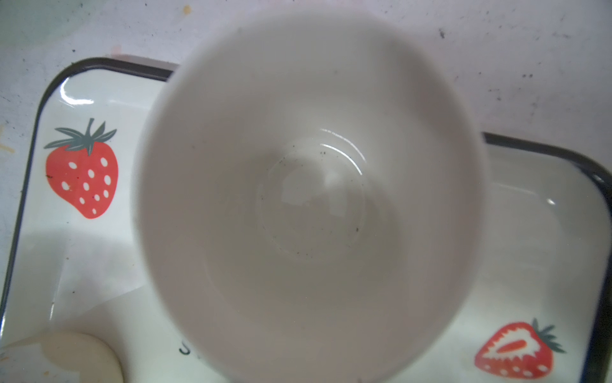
### Which of point x=77, y=57 or point x=487, y=107 is the shorter distance from the camera?
1. point x=77, y=57
2. point x=487, y=107
2

### Please verify whether the lens is less than 30 centimetres from point x=93, y=154.
1. Yes
2. No
1

### For this image, determine the depth of point x=102, y=20.
1. 15.8 centimetres
2. 24.9 centimetres
1

### Quick sanity check: point x=70, y=302 more than 7 centimetres out from the camera?
1. No
2. Yes
2

### Which is closer: point x=544, y=154, point x=117, y=226?
1. point x=117, y=226
2. point x=544, y=154
2

### I want to know how far point x=70, y=302 is from point x=102, y=20.
1. 12.1 centimetres
2. 19.4 centimetres
2

### Point x=93, y=154 is how far from point x=544, y=154?
1. 27.8 centimetres
2. 16.0 centimetres
1

